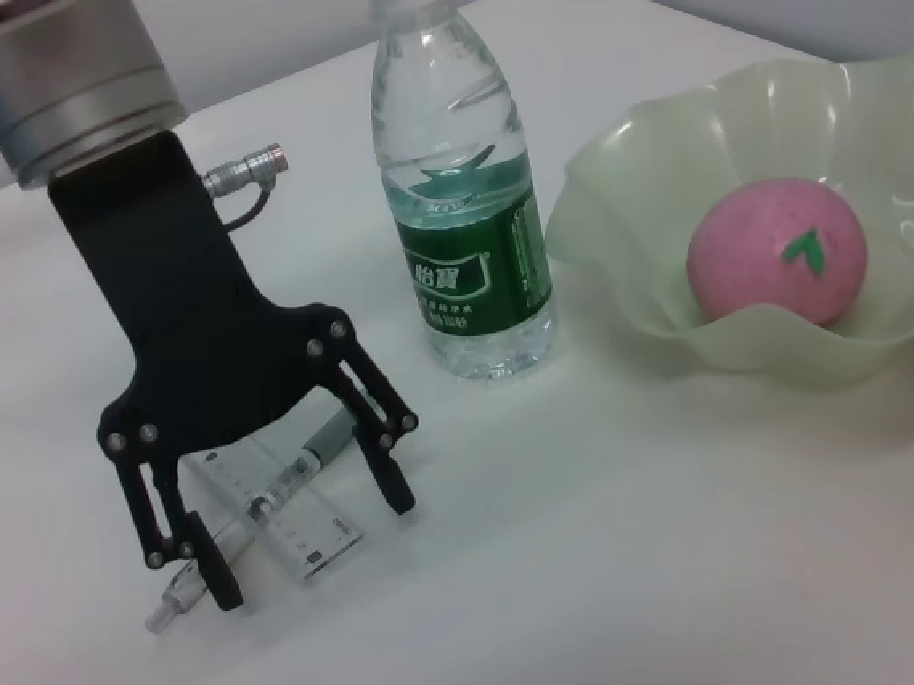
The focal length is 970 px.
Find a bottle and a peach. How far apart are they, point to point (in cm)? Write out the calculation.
Bottle: at (465, 193), depth ≈ 37.5 cm
Peach: at (776, 254), depth ≈ 37.4 cm
Offset across the image ≈ 12.1 cm
Depth offset = 37.5 − 37.4 = 0.1 cm
Straight-line distance = √(offset across the image² + depth offset²) = √(12.1² + 0.1²) = 12.1 cm
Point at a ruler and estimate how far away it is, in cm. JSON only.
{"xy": [272, 516], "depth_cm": 38.8}
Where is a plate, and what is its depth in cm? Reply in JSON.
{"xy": [652, 304], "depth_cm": 41.1}
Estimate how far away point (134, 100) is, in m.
0.26
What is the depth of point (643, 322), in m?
0.37
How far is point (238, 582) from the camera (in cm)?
37.5
